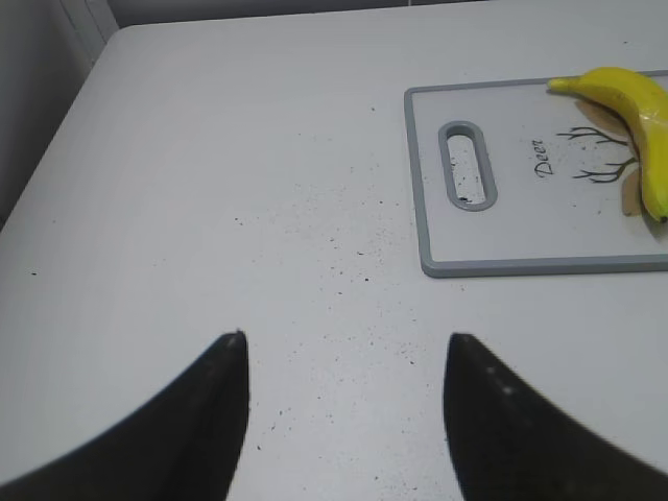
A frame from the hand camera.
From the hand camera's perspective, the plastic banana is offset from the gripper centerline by 1.2 in up.
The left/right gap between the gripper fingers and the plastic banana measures 9.7 in right.
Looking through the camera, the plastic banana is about 17.4 in away.
